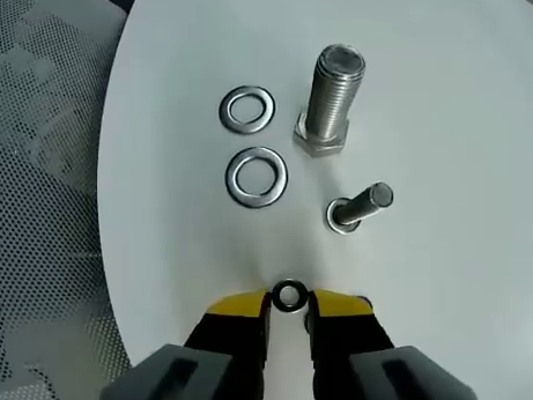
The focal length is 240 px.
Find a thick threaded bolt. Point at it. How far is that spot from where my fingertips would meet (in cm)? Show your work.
Where the fingertips would meet: pixel (301, 284), depth ≈ 12.8 cm
Thick threaded bolt: pixel (335, 95), depth ≈ 9.2 cm
Forward = object depth - fingertip depth = 9.2 - 12.8 = -3.6 cm
Right of the fingertips ≈ 1.1 cm
Down from the fingertips ≈ -9.2 cm
Straight-line distance = √(forward² + right² + down²) = √((-3.6)² + 1.1² + (-9.2)²) = 9.9 cm
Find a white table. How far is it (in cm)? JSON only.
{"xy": [450, 83], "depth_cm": 16.0}
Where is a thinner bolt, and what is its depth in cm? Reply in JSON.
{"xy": [356, 208], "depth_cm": 9.4}
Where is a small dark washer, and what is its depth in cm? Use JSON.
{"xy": [288, 294], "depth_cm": 12.4}
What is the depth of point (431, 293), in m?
0.12
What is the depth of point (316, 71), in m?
0.09
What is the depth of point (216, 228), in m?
0.13
